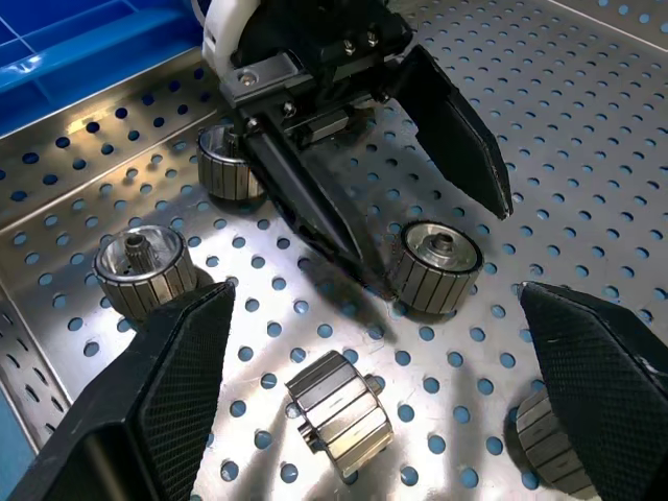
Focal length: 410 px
Looking through the camera, pixel x=565, y=255 is about 195 millimeters away.
From the camera's viewpoint, the farther of pixel x=346, y=236 and pixel x=321, y=128 is pixel x=321, y=128.
Looking at pixel x=585, y=111 and pixel x=384, y=181, what sits nearer the lens is pixel x=384, y=181.
Looking through the camera, pixel x=262, y=245 is about 193 millimeters away.
The distance from the camera to pixel x=499, y=240 is 198 millimeters.
The actual distance between pixel x=346, y=236 and pixel x=384, y=181 is close to 96 millimeters.
